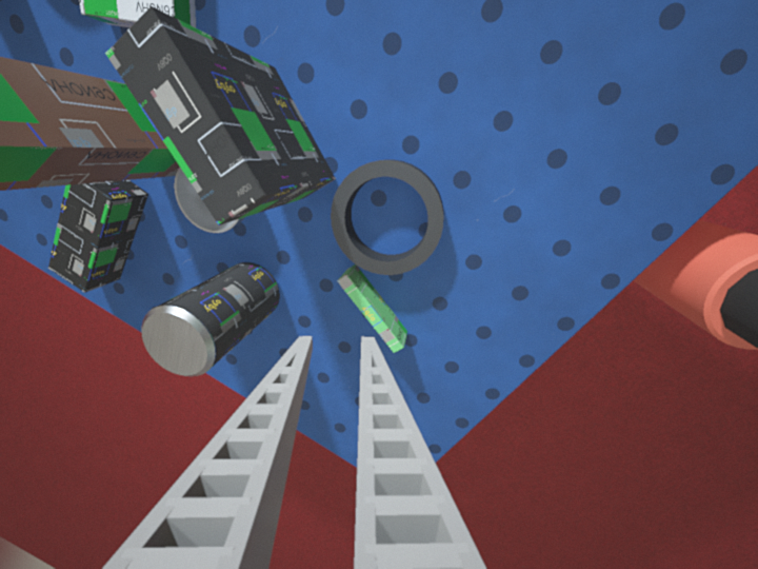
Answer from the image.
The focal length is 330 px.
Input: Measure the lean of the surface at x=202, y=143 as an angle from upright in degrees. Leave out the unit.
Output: 90
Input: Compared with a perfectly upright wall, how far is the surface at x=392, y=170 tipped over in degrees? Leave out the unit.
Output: 90
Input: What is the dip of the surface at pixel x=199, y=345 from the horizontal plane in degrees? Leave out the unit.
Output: 1
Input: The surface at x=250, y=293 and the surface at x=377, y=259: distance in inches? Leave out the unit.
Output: 5
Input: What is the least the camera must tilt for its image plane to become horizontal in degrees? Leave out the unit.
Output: 24
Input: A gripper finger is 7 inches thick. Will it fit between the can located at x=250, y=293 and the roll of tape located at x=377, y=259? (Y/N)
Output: N
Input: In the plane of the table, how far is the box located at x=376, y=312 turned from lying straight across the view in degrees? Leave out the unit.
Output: 53
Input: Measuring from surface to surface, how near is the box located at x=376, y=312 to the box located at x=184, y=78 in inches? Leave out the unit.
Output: 3
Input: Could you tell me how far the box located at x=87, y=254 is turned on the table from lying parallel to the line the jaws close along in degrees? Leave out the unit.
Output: 57
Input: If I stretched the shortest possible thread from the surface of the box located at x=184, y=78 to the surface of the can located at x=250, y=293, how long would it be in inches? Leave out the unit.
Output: 4
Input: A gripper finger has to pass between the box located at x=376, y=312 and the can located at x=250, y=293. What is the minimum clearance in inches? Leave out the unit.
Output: 3
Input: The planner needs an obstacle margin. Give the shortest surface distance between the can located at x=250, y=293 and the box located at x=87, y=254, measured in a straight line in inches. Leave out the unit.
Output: 5
